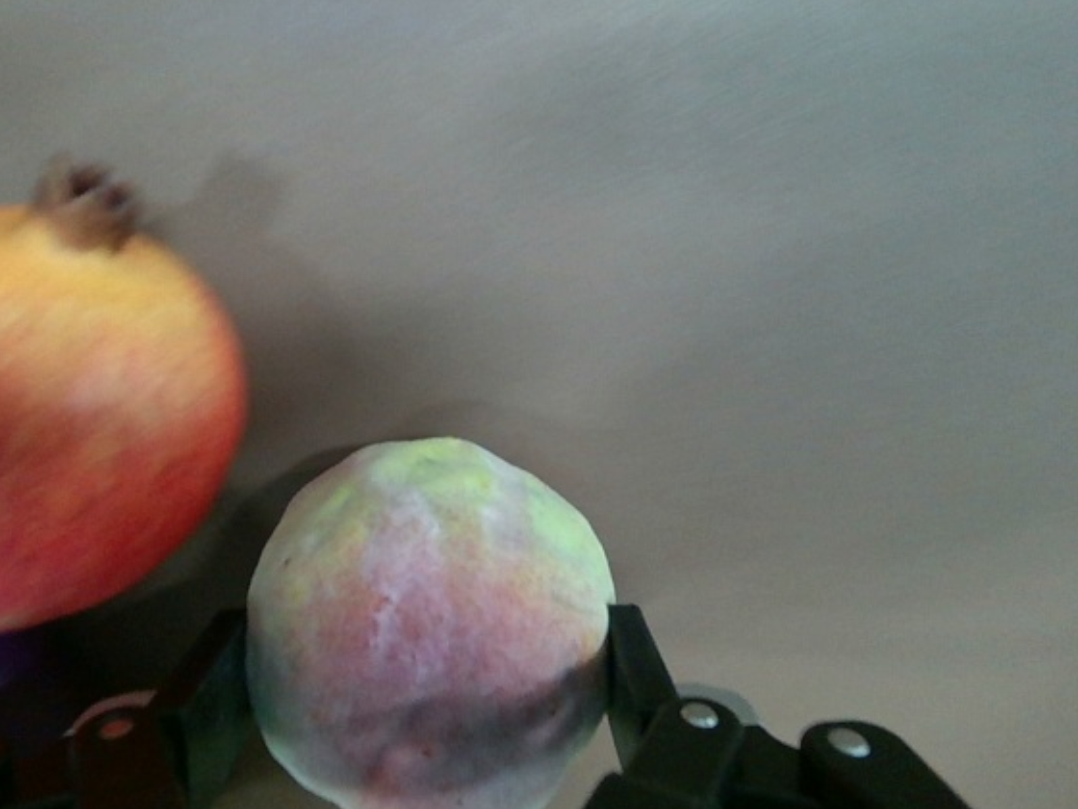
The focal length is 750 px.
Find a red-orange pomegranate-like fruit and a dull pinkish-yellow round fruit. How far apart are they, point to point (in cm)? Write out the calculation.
Red-orange pomegranate-like fruit: at (52, 372), depth ≈ 11.3 cm
Dull pinkish-yellow round fruit: at (432, 590), depth ≈ 12.6 cm
Difference in the image plane ≈ 6.8 cm
Depth difference = 12.6 - 11.3 = 1.3 cm
Total distance = √(difference in the image plane² + depth difference²) = √(6.8² + 1.3²) = 6.9 cm
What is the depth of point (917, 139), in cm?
16.9
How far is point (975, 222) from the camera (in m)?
0.174
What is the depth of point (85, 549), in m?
0.121
